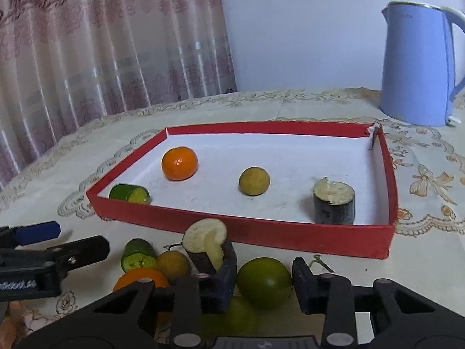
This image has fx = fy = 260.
- If you number the objects in this photo along a horizontal line so that the blue kettle gets a larger number than the round green fruit at pixel column 264, row 288, do you start counting from the left or right?
- Left.
- Moving the blue kettle away from the photo's centre by pushing: which side is the pusher on, right or left?
- Left.
- Towing the round green fruit at pixel column 264, row 288 and the yellow-green fruit at pixel column 254, row 181 away from the lens together, is the yellow-green fruit at pixel column 254, row 181 the trailing one?
- No.
- When shrinking the frame from the left edge only, which survives the crop longest, the yellow-green fruit at pixel column 254, row 181 or the small yellow fruit at pixel column 172, row 265?
- The yellow-green fruit.
- Which wording, farther from or closer to, turns 'the round green fruit at pixel column 264, row 288 is ___ the lens than the blue kettle' into an incorrect statement?
- Farther from.
